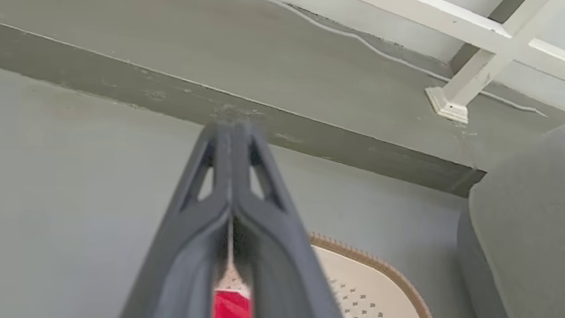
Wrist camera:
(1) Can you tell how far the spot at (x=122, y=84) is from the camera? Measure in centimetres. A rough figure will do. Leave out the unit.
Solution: 65
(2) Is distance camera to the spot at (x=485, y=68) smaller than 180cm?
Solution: yes
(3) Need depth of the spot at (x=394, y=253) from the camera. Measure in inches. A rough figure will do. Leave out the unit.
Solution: 29
